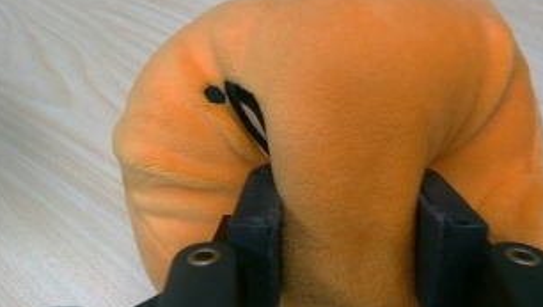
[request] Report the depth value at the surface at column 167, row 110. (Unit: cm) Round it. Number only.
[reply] 10
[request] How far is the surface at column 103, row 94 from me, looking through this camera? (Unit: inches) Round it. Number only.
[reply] 9
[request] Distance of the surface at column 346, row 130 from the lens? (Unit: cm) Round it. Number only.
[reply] 8
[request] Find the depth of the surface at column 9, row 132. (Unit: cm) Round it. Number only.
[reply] 22
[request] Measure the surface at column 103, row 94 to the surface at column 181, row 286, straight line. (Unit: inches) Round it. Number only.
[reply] 7
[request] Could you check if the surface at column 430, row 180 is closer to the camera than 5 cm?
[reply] No.
